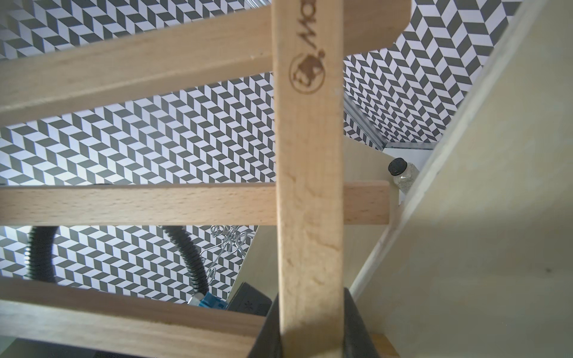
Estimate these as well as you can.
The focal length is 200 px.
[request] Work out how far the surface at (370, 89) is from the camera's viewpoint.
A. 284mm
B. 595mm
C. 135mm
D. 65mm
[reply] B. 595mm
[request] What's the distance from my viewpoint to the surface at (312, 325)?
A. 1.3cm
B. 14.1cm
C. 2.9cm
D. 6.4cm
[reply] D. 6.4cm
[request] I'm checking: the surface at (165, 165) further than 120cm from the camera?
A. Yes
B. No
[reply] B. No
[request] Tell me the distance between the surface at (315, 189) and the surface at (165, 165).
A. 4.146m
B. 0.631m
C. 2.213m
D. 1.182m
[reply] B. 0.631m
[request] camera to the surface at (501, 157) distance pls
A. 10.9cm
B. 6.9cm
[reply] B. 6.9cm
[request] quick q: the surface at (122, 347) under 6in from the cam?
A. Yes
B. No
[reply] A. Yes
